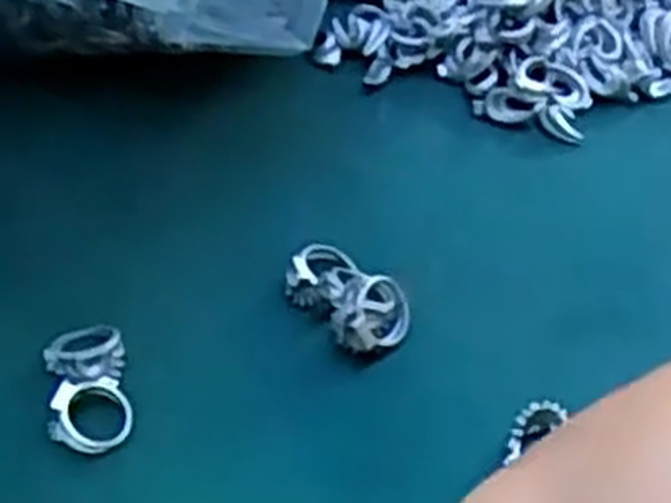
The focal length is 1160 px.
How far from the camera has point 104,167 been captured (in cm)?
38.5

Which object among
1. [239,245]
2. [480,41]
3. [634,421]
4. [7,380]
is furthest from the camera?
[480,41]

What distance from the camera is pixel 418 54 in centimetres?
42.0

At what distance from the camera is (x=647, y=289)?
0.356 m

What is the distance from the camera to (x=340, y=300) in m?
0.338

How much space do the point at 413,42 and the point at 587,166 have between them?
0.258ft

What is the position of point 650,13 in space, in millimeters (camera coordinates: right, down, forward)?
(113, -86, 416)

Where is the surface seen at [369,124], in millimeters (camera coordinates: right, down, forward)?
(12, -45, 409)

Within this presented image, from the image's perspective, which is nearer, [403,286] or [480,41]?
[403,286]

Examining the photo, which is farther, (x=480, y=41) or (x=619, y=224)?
(x=480, y=41)

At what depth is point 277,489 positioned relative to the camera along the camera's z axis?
1.015ft

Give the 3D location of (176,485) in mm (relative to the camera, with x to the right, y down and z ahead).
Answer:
(-42, 62, 310)

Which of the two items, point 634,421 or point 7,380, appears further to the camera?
point 7,380

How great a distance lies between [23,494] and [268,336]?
8.2 cm

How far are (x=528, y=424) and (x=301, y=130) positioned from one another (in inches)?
5.63

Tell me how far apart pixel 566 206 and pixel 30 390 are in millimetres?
178

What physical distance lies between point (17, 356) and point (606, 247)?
0.184m

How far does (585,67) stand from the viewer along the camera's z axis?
16.11 inches

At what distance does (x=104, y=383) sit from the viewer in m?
0.327

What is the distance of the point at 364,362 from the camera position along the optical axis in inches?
13.25

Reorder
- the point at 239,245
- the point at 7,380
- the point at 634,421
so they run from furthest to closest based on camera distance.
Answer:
the point at 239,245
the point at 7,380
the point at 634,421

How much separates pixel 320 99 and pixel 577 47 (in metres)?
0.093

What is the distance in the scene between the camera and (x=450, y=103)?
415 millimetres
